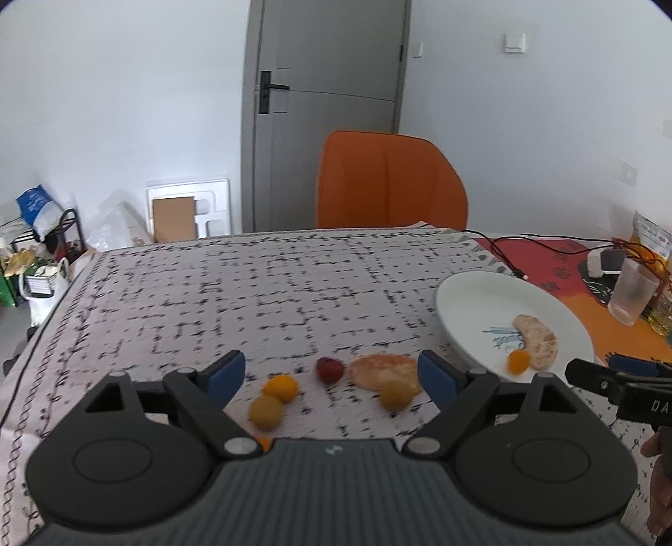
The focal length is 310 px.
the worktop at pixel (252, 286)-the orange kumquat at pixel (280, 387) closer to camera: orange kumquat
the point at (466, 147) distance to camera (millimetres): 1189
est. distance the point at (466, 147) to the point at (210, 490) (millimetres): 1433
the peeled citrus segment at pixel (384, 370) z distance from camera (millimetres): 264
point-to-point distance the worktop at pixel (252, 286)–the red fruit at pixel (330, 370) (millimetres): 169
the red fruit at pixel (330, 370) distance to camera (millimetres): 257
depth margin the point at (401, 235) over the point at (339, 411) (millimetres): 318
